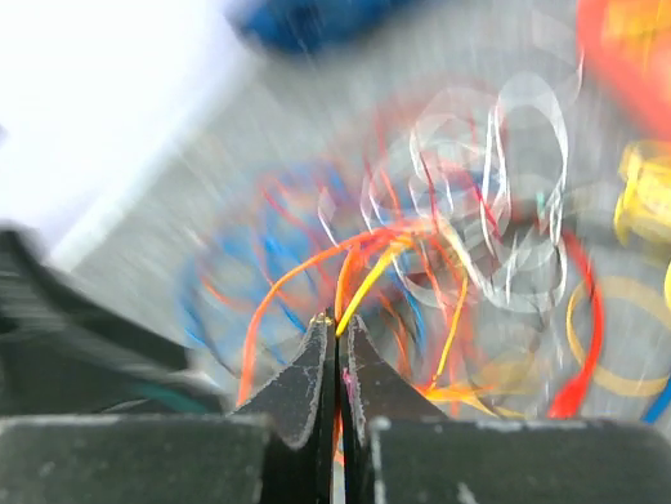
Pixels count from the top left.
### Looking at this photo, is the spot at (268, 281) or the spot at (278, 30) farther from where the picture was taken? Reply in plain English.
The spot at (278, 30) is the more distant one.

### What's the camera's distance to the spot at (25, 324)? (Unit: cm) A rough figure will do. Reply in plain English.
Around 17 centimeters.

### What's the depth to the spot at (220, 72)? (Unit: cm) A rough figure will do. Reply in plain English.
Roughly 65 centimeters.

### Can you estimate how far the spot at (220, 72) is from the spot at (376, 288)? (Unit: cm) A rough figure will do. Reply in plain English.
I get 39 centimeters.

